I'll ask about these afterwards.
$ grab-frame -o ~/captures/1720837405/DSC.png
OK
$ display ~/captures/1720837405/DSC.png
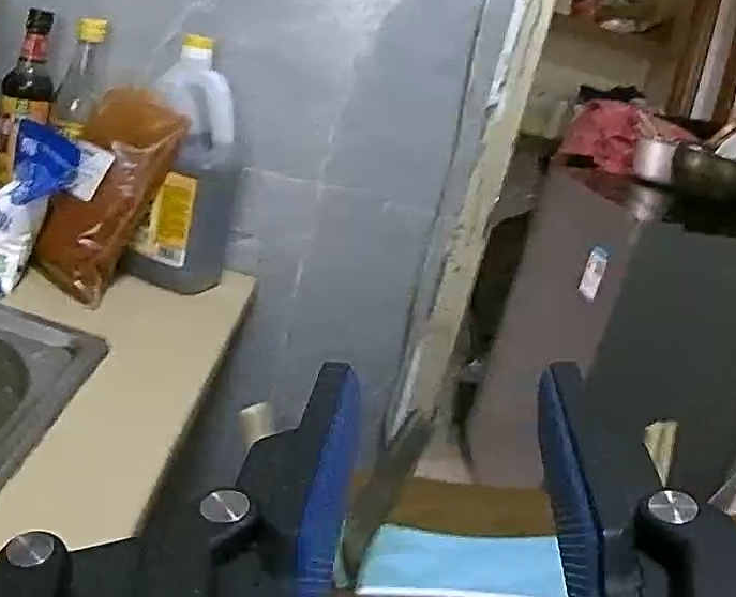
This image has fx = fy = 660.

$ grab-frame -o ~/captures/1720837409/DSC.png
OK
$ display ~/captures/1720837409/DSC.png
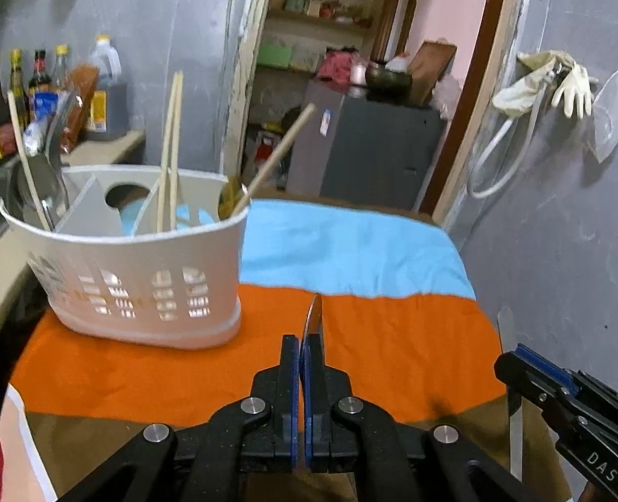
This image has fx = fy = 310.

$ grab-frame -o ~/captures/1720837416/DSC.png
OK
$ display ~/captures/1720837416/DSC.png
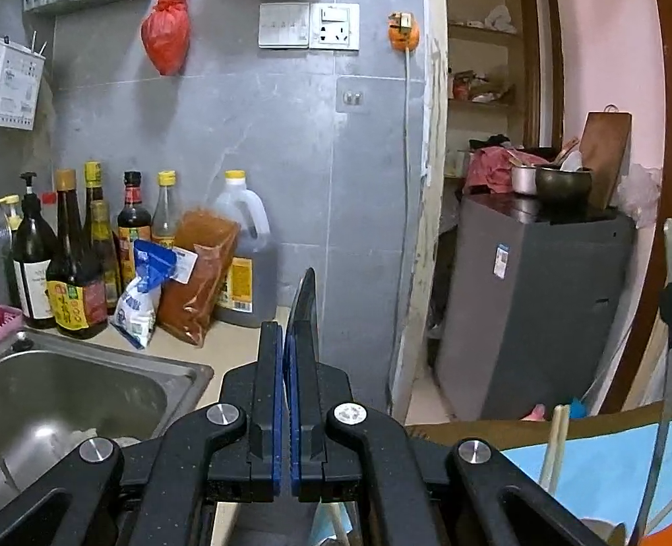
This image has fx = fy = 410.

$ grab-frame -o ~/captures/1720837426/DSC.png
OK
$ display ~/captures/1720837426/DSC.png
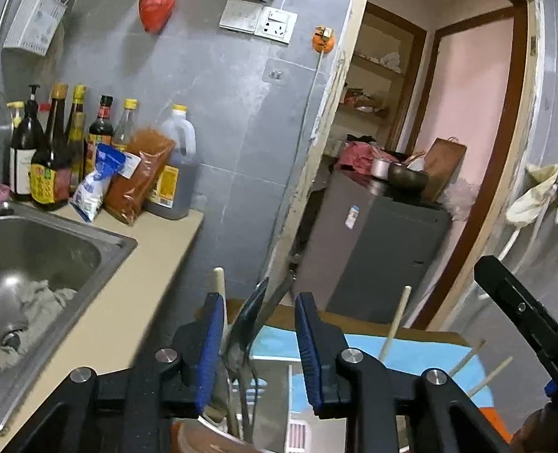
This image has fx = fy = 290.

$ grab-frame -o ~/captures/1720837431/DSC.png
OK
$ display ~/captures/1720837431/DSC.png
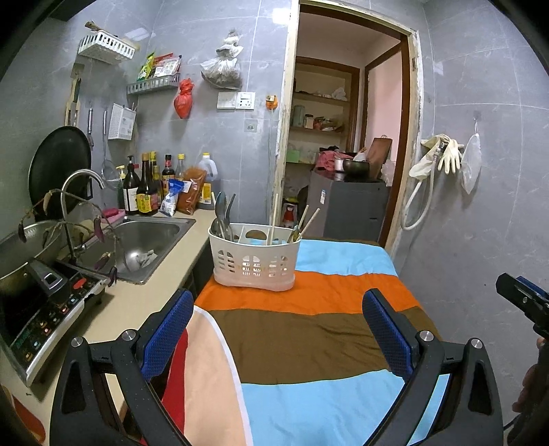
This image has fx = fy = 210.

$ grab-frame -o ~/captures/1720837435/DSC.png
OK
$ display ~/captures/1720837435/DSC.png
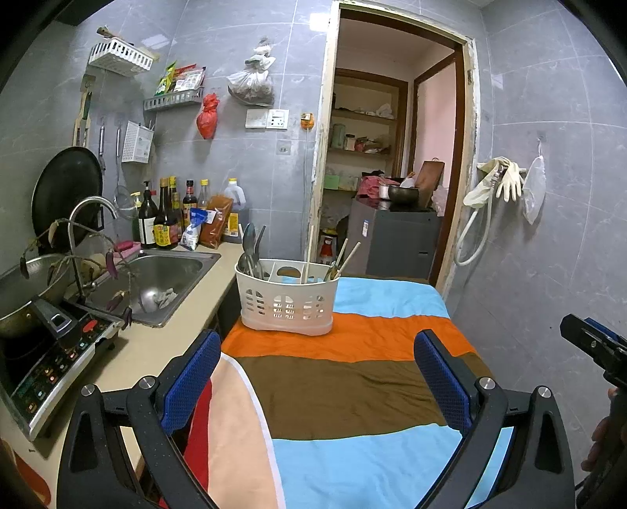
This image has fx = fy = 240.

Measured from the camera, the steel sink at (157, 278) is 75.7 cm away.
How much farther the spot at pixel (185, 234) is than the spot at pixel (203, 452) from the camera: 61.5 cm.
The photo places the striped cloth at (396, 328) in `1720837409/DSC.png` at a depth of 31.3 cm.
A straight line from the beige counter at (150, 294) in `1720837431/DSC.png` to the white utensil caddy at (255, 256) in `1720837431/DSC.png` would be 24.8 cm long.
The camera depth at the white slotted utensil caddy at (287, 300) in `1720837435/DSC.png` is 41.9 cm.
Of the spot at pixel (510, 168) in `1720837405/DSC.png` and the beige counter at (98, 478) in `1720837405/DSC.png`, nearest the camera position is the beige counter at (98, 478) in `1720837405/DSC.png`.
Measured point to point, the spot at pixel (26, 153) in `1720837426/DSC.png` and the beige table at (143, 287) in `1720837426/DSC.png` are 40.9 cm apart.
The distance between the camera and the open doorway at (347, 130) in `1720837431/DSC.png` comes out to 203.4 cm.
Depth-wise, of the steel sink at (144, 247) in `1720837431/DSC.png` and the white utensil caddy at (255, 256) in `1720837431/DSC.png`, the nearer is the white utensil caddy.
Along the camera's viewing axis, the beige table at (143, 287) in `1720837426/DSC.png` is 38.8 cm out.
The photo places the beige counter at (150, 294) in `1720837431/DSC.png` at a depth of 38.2 cm.
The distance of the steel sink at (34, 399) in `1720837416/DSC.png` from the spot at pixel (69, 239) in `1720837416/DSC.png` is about 27.3 cm.
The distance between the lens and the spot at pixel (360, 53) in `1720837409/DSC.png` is 175.2 cm.
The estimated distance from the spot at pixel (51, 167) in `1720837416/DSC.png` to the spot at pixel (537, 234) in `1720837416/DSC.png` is 124.1 cm.
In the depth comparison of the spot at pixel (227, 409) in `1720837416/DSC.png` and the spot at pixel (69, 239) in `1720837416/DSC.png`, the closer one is the spot at pixel (227, 409) in `1720837416/DSC.png`.
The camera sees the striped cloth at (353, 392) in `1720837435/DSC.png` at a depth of 33.1 cm.
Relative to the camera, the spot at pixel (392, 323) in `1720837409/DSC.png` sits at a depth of 31.8 cm.
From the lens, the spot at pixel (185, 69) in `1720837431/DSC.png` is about 73.0 cm away.
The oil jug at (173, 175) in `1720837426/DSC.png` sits 58.1 cm from the camera.
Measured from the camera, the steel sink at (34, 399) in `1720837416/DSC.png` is 49.2 cm away.
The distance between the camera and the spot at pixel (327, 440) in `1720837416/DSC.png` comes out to 7.6 cm.
